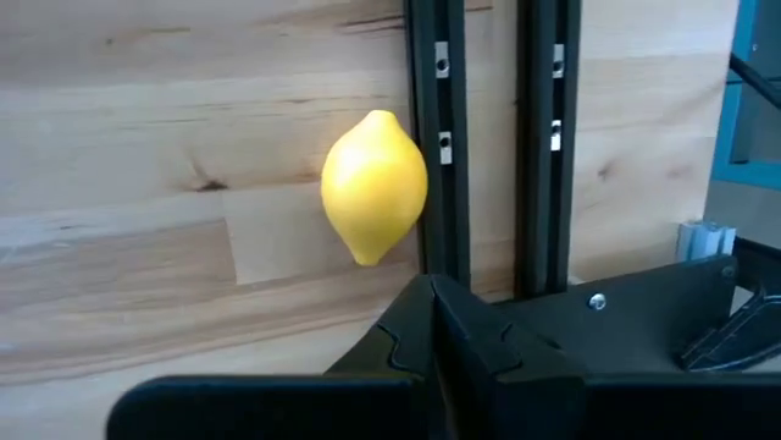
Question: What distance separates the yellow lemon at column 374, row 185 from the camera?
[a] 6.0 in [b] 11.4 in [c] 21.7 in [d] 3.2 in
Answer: [a] 6.0 in

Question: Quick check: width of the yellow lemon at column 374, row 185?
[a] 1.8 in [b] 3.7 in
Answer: [a] 1.8 in

